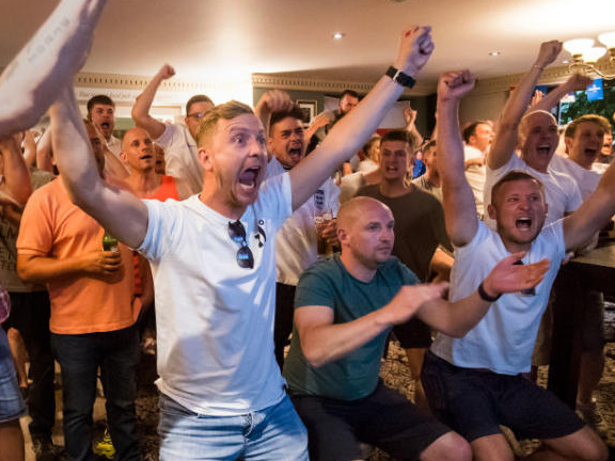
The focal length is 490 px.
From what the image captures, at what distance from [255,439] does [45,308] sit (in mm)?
1665

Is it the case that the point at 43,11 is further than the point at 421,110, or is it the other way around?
the point at 421,110

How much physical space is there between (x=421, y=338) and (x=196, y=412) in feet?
6.50

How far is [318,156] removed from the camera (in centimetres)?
175

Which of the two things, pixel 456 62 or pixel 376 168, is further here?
pixel 456 62

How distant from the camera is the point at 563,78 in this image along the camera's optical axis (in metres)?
10.2

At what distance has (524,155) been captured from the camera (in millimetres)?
3134

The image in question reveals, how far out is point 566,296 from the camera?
2.45 m

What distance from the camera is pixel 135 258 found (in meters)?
2.32

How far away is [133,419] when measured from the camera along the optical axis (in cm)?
229

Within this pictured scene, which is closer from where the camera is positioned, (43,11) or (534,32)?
(43,11)

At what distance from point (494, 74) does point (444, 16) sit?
5.55 meters

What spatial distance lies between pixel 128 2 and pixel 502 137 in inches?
163

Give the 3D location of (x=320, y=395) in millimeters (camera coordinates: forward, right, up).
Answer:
(1874, 39, -610)

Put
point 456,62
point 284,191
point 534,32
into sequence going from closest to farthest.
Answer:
1. point 284,191
2. point 534,32
3. point 456,62

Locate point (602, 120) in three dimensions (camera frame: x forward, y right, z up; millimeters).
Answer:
(3681, 2029, 779)

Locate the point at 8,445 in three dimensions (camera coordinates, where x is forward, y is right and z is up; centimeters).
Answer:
(186, -119, -85)

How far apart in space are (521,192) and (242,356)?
134 cm

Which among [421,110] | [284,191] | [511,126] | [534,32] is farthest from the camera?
[421,110]

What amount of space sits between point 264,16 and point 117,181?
158 inches

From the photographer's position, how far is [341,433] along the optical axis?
1.75 m

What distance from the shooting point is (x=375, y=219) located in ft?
6.23

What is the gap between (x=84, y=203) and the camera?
1.22 m
